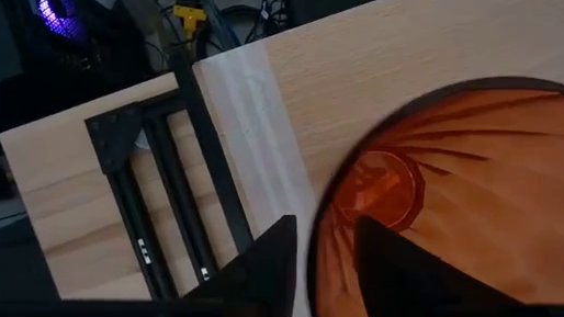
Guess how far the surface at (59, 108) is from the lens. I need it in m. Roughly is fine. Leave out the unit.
0.69

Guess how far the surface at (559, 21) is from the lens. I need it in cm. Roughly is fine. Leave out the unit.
21

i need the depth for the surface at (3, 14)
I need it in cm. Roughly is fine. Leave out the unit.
58

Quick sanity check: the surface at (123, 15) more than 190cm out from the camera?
no

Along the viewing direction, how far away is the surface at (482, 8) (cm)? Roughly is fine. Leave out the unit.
22

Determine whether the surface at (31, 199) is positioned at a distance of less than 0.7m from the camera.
yes

